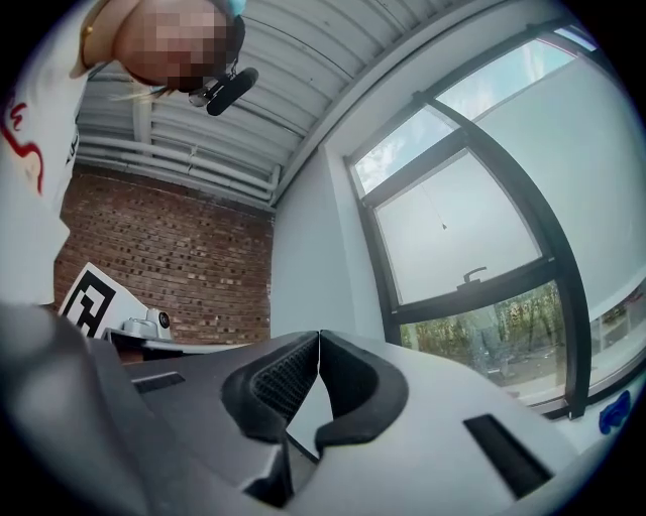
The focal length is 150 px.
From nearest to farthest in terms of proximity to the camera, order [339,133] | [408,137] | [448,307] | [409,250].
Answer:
[448,307] → [409,250] → [408,137] → [339,133]

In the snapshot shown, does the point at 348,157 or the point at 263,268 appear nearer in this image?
the point at 348,157

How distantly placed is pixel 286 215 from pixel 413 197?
4.325 feet

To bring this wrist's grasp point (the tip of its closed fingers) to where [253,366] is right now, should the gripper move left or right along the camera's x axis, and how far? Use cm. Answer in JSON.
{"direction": "left", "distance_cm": 2.5}

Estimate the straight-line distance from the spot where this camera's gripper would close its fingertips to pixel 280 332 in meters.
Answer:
1.380

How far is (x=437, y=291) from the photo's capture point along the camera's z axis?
0.675 metres

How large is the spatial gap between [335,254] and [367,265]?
223 mm

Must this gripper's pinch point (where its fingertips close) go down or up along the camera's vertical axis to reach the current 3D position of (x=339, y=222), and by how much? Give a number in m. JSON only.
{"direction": "up", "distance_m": 0.260}

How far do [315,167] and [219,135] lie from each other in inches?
47.38

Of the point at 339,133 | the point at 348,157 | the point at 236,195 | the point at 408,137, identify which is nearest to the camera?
the point at 408,137

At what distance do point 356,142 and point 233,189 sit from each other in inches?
58.12

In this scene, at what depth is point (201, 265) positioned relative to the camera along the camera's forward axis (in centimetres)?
126.2

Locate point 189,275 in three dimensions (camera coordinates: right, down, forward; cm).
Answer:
(-124.7, 18.2, 115.7)

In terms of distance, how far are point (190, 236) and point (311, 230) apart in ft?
4.186

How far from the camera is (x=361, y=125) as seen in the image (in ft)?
3.686

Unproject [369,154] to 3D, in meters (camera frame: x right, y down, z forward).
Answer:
(0.468, -0.992, 1.282)

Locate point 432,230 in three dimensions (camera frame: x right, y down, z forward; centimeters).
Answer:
(63.2, -14.9, 75.1)

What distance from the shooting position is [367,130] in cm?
117.1

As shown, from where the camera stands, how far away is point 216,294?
1267 mm

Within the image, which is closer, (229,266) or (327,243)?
(327,243)

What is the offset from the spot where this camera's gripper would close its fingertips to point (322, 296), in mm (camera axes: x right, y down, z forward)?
(11, 191, 788)

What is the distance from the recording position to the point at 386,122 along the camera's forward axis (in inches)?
42.67

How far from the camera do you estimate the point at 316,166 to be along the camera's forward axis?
133.8 centimetres

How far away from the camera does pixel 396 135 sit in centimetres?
105.1

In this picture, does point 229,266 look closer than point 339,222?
No

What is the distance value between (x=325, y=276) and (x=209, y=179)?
1.647m

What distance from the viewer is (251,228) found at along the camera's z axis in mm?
1772
